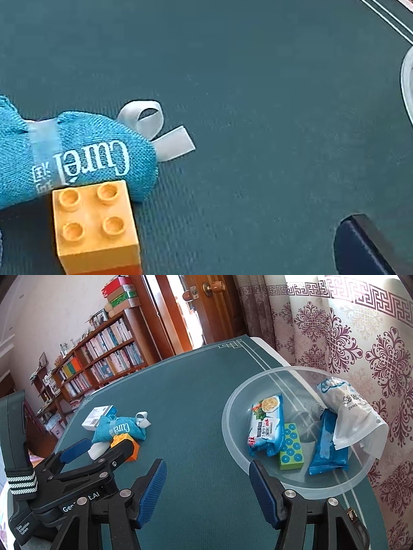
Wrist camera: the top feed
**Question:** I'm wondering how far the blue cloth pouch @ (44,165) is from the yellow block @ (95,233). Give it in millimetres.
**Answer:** 35 millimetres

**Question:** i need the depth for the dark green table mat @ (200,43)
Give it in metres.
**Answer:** 0.32 metres

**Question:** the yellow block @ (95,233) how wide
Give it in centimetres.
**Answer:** 3 centimetres

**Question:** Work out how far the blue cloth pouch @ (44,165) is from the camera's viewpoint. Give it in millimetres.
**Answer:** 163 millimetres

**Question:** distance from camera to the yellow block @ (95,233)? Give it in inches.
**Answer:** 6 inches

